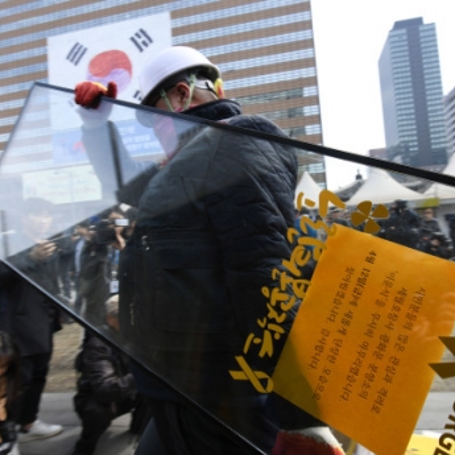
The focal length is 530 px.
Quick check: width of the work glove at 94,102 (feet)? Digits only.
0.4
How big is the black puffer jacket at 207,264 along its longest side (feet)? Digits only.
2.4
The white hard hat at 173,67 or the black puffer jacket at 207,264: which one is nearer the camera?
black puffer jacket
